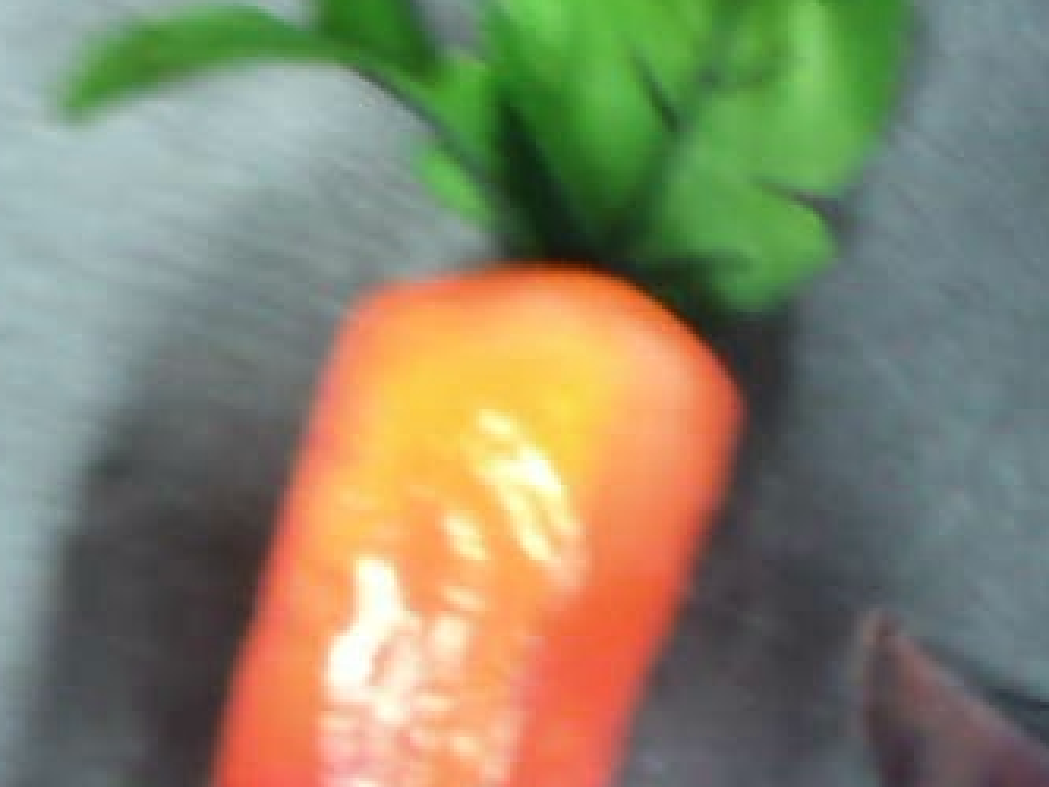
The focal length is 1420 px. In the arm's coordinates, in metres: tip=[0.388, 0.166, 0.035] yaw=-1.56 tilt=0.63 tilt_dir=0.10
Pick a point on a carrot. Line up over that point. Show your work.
Carrot: at (452, 637)
Spot straight below the gripper: (382, 653)
Offset right in the picture ≈ 0.007 m
Offset up in the picture ≈ 0.000 m
Picture right, in the arm's axes = (cos(yaw), sin(yaw)) = (cos(-1.56), sin(-1.56)) = (0.011, -1.000)
Picture up, in the arm's axes = (-sin(yaw), cos(yaw)) = (1.000, 0.011)
Move = offset right × picture right + offset up × picture up = 0.007 × (0.011, -1.000) + 0.000 × (1.000, 0.011) = (0.000, -0.007) m
New position = tip + move = (0.388, 0.166) + (0.000, -0.007) = (0.388, 0.159) m
Distance to move = √(0.000² + (-0.007)²) = 0.007 m
Lined up before moving (within 0.02 m)? 0.007 < 0.02, so yes
